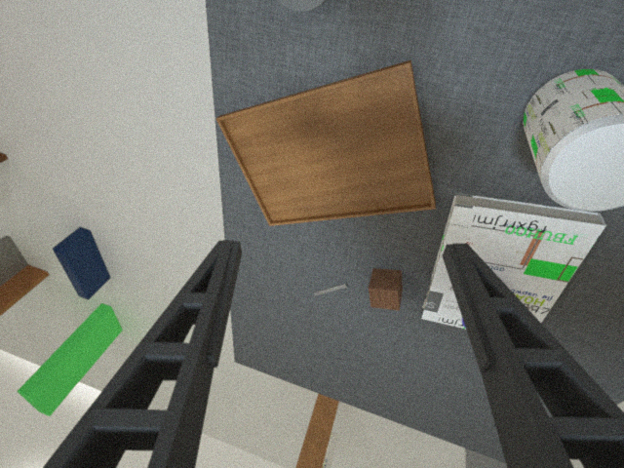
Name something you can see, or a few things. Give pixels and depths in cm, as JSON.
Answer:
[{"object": "can", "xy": [579, 139], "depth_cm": 23.3}, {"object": "book", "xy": [514, 251], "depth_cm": 40.3}, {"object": "cube", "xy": [385, 289], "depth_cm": 48.2}, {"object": "tray", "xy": [335, 149], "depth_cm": 41.3}]

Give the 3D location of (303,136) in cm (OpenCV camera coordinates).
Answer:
(-1.0, -11.5, 41.5)

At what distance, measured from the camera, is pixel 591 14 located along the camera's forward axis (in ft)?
0.898

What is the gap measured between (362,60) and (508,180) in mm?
200

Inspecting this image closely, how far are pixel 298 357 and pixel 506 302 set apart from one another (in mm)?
718

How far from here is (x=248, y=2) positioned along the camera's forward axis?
1.129 ft

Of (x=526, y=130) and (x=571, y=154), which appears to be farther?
(x=526, y=130)

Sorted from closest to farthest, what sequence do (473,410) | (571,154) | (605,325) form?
(571,154)
(605,325)
(473,410)

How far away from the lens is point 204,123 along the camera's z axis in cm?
138.0

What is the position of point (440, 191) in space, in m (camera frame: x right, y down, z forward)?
(0.150, -0.049, 0.409)

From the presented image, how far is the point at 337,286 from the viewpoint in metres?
0.565

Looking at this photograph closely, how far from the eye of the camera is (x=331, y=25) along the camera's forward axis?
335mm

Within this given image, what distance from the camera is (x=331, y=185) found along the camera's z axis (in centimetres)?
44.6

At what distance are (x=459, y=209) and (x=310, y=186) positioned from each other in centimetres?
18.3

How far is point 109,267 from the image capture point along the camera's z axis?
7.687 feet

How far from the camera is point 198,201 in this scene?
167.2 centimetres

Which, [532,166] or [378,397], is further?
[378,397]

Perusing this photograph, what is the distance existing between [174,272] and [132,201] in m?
0.519
